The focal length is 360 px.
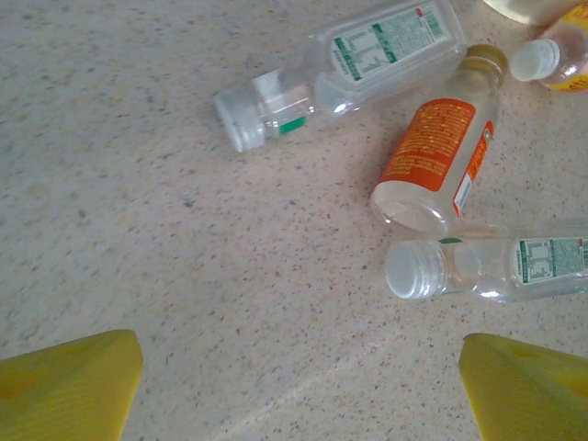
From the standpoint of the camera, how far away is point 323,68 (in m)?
0.216

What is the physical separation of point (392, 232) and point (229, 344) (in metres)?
0.148

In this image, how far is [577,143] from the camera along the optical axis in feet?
1.142

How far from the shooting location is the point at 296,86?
22.2 centimetres

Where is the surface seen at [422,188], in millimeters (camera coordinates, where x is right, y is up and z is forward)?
(78, 19, 218)

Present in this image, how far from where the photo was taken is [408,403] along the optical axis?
277mm

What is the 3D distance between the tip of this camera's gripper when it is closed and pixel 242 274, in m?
0.157

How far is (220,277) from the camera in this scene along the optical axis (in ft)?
0.793

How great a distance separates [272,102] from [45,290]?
178mm

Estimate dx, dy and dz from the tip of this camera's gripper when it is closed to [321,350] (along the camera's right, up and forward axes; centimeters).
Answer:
(1.8, -6.0, 16.6)

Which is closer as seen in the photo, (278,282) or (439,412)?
(278,282)

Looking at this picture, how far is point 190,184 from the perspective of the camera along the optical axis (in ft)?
0.786

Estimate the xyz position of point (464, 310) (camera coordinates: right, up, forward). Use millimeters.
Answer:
(143, -76, 297)

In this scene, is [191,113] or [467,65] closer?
[191,113]

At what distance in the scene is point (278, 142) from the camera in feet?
0.849

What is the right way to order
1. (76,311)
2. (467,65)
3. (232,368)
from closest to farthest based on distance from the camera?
(76,311)
(232,368)
(467,65)

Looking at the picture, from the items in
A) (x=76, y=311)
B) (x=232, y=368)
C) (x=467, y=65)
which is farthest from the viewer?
(x=467, y=65)

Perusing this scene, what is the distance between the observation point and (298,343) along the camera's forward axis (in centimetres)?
25.4

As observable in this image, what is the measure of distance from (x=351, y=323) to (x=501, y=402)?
0.195 metres

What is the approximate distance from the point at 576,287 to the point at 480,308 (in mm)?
70

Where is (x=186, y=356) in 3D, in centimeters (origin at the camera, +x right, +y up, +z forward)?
(-7.0, -8.9, 23.2)

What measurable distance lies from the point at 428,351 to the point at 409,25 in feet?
0.782

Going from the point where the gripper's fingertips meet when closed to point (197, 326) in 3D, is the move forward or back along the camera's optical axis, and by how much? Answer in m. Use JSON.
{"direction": "forward", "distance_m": 0.142}

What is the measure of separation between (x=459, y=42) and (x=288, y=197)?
150 mm

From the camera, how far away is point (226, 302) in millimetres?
242

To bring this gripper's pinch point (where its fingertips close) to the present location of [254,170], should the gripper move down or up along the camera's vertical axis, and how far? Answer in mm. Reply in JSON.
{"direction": "up", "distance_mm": 69}

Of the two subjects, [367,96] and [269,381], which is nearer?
[367,96]
